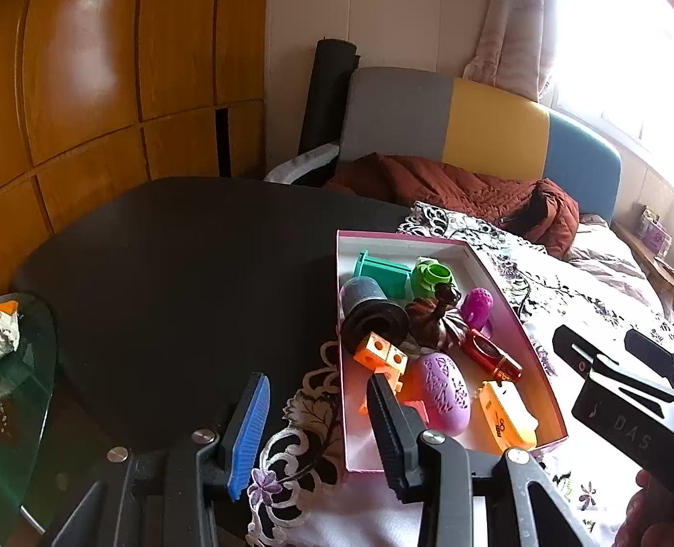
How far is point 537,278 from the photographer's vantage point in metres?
0.400

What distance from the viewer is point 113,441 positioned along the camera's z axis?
15.8cm

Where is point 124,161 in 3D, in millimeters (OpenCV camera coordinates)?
(-626, -358, 676)

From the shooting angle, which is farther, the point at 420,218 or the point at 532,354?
the point at 420,218

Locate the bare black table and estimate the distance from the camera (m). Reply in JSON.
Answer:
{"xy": [189, 264], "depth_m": 0.359}

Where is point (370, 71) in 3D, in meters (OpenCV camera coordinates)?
(0.138, -0.772, 0.928)

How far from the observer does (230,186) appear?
60.7 centimetres

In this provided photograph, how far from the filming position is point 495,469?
0.200 feet

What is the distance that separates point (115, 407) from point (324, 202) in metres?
0.465

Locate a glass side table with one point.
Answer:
(2, 398)

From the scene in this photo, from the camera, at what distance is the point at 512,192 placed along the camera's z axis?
73.2 cm

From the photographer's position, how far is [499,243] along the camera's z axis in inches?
18.94

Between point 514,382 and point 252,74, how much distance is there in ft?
4.856

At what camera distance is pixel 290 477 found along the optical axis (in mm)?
161

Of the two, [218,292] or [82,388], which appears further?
[218,292]

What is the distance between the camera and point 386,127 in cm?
96.4

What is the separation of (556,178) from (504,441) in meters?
1.026

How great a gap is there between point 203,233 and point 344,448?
386 millimetres

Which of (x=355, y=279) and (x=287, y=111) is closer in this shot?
(x=355, y=279)
